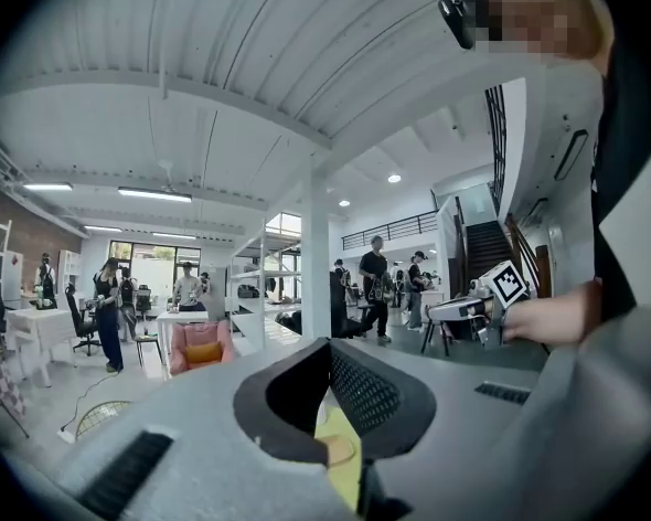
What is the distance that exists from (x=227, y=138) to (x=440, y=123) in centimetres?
627.8

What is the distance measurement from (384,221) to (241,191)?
6.771m

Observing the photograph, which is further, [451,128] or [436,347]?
[451,128]

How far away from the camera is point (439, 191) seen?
6.613 metres

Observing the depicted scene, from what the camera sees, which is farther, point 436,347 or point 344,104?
point 436,347

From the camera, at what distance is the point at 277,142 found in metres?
1.703

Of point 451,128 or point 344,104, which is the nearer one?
point 344,104

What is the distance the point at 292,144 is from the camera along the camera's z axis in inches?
68.81

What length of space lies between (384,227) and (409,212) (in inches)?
55.67

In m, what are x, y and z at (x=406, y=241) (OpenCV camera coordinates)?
(3.659, -0.863, 7.031)

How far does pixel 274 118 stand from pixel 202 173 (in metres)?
1.645

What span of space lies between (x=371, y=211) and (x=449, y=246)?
6.138 metres

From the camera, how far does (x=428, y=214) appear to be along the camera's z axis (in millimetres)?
6399

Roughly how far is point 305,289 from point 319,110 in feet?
6.159

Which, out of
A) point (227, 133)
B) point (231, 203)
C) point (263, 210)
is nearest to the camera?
point (227, 133)

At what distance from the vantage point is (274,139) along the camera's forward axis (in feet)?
5.385

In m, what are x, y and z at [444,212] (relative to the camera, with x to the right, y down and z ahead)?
(2.316, -0.929, 2.768)

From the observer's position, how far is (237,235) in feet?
15.197

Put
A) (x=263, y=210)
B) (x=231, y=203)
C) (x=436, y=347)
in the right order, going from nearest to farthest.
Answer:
1. (x=436, y=347)
2. (x=231, y=203)
3. (x=263, y=210)

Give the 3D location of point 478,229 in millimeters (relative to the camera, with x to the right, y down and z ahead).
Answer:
(5481, -1098, 4654)

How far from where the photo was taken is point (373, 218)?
8.201m

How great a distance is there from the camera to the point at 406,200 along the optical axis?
7.118 meters

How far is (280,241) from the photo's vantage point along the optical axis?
2.200 meters
